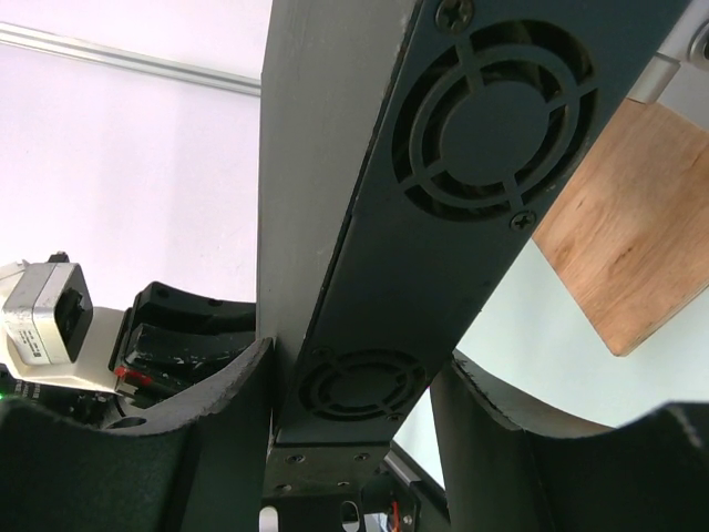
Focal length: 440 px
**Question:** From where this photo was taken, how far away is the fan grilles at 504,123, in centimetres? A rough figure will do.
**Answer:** 7

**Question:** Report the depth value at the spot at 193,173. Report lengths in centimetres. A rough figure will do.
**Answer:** 91

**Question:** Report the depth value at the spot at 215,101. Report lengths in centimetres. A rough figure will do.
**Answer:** 93

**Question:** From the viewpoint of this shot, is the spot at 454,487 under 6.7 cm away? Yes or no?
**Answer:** No.

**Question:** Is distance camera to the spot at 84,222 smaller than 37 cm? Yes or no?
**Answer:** No.

